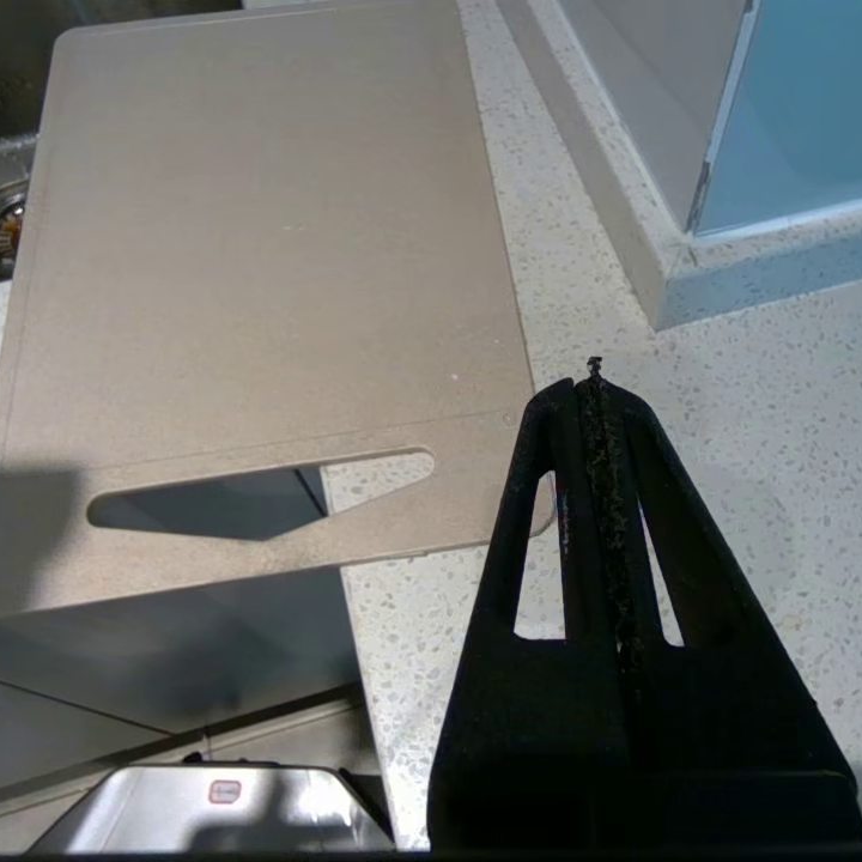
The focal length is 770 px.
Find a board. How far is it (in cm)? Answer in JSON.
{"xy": [259, 286], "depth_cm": 37.7}
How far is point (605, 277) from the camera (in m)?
0.377
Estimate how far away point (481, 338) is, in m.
0.360
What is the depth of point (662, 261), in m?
0.329
